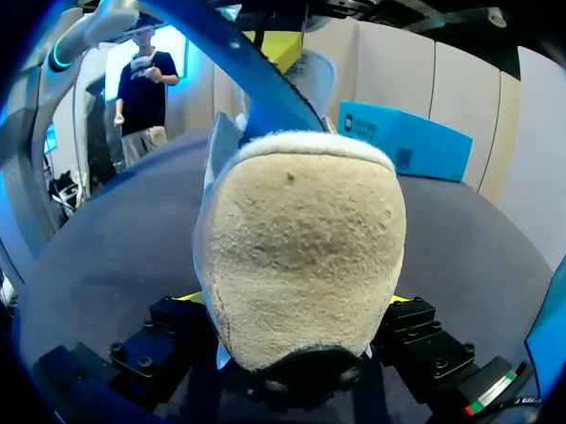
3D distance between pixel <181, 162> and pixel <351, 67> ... 186.0 centimeters
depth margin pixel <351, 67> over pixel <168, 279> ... 129.1 centimeters
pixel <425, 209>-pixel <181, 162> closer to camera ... pixel <425, 209>
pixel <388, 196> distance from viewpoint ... 5.1 centimeters
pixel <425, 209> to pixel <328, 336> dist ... 30.0 centimeters
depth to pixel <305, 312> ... 5.1 centimeters
